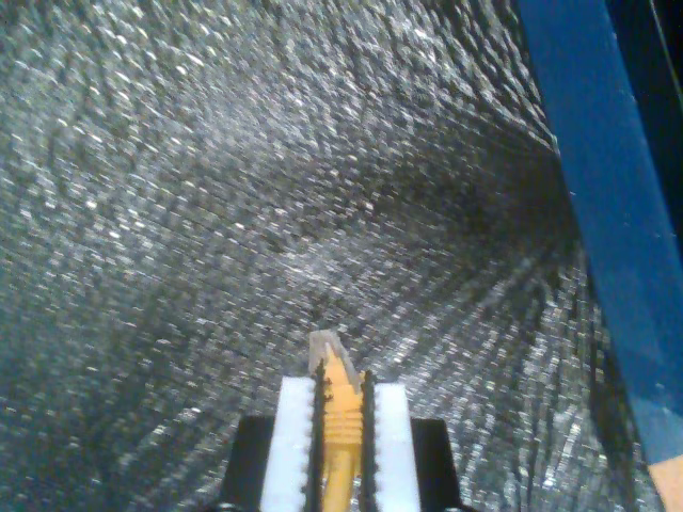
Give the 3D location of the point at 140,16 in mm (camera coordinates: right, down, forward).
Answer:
(-111, -127, 349)

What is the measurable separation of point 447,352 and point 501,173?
0.108m

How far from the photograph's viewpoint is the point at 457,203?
1.229 ft

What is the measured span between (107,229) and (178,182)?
45mm

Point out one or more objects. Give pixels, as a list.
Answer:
- yellow-orange cable (340, 427)

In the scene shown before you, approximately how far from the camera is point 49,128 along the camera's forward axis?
1.130ft

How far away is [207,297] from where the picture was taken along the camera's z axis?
0.353m

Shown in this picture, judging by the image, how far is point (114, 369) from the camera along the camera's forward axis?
0.346 meters

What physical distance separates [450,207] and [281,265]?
10.3 cm

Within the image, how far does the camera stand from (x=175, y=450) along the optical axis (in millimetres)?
348

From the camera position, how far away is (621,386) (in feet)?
1.248

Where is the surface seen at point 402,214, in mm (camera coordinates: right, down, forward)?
(31, -22, 371)

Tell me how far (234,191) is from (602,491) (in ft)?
0.888

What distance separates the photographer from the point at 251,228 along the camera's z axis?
360 mm

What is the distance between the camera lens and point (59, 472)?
34.1 centimetres
